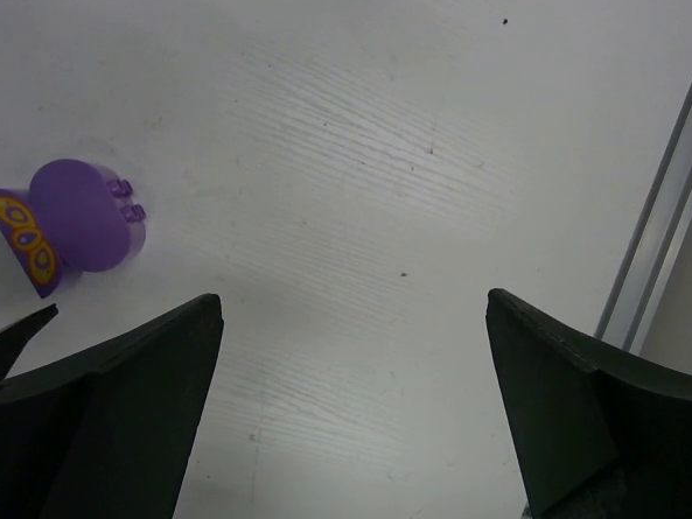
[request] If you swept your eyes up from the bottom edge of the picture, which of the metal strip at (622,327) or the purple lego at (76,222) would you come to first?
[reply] the metal strip
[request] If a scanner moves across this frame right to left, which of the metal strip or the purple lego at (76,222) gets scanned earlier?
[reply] the metal strip
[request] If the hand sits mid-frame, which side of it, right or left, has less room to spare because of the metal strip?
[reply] right
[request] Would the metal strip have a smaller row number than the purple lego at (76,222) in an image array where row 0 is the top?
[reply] no
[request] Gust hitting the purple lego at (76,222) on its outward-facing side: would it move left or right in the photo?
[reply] right
